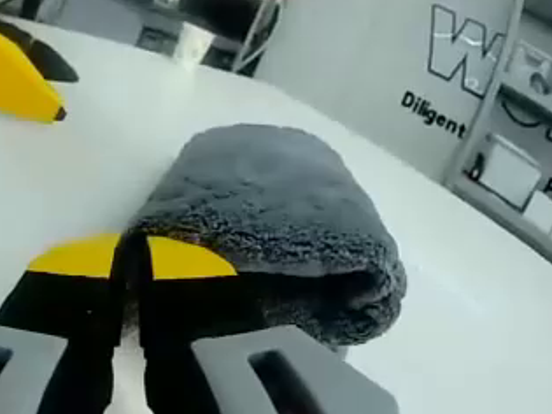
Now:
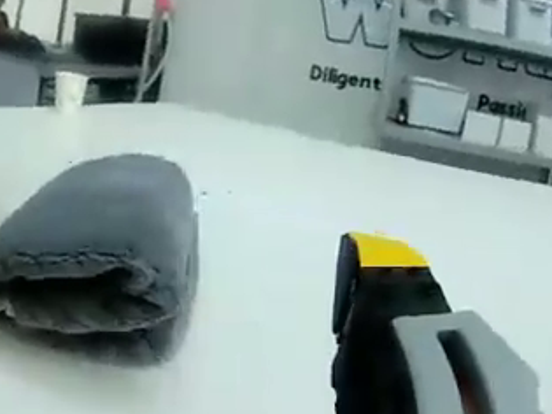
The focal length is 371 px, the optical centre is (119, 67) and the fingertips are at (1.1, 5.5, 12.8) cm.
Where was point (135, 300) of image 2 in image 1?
[353, 314]
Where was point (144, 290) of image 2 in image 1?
[372, 303]
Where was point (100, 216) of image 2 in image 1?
[310, 198]
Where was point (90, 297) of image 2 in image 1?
[307, 302]
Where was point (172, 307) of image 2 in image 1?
[376, 332]
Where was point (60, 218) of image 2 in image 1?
[263, 189]
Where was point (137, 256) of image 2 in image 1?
[386, 260]
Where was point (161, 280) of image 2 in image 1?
[396, 294]
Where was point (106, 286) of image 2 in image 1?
[327, 292]
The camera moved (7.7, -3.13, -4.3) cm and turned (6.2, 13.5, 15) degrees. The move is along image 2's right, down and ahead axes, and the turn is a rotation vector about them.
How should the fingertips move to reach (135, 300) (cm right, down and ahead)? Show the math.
In image 1: (353, 314)
Lens distortion: too large to triangulate
Depth ≈ 14.4 cm
Right of the camera ≈ 0.7 cm
Down from the camera ≈ 10.6 cm
From the fingertips = (right, down, depth) - fingertips = (0.7, 10.6, 14.4) - (1.1, 5.5, 12.8) = (-0.4, 5.1, 1.6) cm
Between the fingers? no
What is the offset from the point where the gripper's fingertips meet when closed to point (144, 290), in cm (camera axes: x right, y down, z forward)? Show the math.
In image 1: (372, 303)
Lens distortion: too large to triangulate
Depth ≈ 14.0 cm
Right of the camera ≈ 1.1 cm
Down from the camera ≈ 9.7 cm
From the fingertips = (right, down, depth) - fingertips = (1.1, 9.7, 14.0) - (1.1, 5.5, 12.8) = (0.0, 4.2, 1.2) cm
Between the fingers? no
